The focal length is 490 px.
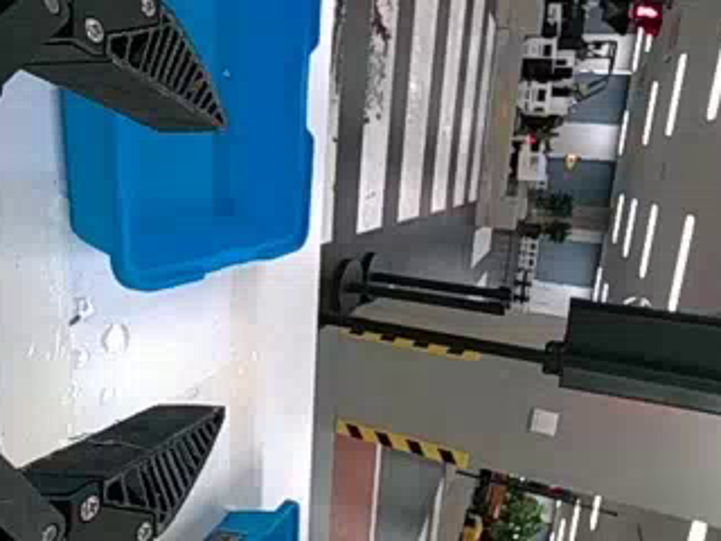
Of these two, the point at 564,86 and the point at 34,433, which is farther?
the point at 564,86

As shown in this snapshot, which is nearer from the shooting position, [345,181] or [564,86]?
[345,181]

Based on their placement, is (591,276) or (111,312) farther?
(591,276)

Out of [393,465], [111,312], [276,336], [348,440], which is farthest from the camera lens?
[393,465]

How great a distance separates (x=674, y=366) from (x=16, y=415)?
1.74 meters

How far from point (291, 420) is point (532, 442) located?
2.10 metres

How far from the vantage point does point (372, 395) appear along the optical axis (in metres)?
2.76

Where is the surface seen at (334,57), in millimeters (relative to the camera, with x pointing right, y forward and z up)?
(-116, 2257, 984)

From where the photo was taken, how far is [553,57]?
8462 millimetres

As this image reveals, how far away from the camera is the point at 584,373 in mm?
1663

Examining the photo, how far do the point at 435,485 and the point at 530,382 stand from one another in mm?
4772

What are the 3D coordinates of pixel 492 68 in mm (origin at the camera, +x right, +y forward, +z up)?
(1693, 6102, 2591)

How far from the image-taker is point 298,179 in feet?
1.64

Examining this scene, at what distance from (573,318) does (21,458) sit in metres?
1.64

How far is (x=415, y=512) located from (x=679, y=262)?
171.55 inches

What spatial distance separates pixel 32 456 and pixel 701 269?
19.761ft

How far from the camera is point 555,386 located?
92.67 inches

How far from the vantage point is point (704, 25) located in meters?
6.29

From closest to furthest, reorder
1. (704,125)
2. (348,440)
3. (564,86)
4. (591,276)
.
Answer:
(348,440), (704,125), (564,86), (591,276)

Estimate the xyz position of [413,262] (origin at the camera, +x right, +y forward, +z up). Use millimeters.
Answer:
(445, 4029, 66)

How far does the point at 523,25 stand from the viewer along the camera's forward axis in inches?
242.68

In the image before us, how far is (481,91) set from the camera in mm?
5664

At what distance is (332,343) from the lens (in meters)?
2.70
